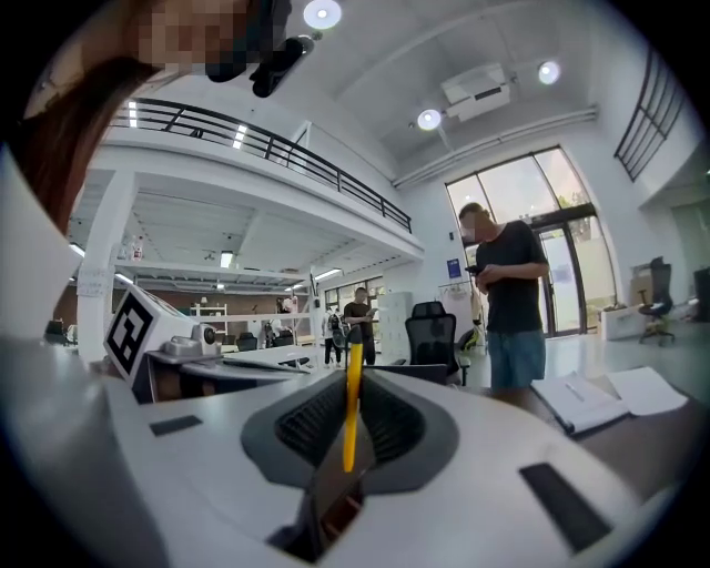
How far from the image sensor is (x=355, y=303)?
100.09 inches

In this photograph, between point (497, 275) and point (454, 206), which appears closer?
point (497, 275)

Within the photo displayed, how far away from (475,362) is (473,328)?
72.8 centimetres

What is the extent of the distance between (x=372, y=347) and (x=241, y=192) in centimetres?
260.9

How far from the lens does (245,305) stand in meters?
5.429

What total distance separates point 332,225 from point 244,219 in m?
1.350

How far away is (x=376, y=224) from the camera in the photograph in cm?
271.9

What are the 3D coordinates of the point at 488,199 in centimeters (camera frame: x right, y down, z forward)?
(321.6, -209.3, 320.5)

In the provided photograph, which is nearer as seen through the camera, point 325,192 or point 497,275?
point 497,275

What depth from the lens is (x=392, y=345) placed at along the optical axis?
409.4cm

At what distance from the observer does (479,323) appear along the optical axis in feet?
9.493

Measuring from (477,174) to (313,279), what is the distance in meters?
4.853

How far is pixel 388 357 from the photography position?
4.112m

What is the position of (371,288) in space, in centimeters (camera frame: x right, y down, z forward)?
(45.0, 13.6, 528.3)

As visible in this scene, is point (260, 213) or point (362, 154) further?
point (362, 154)

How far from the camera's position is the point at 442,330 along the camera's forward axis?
4.946 feet

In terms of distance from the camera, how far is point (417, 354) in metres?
1.551
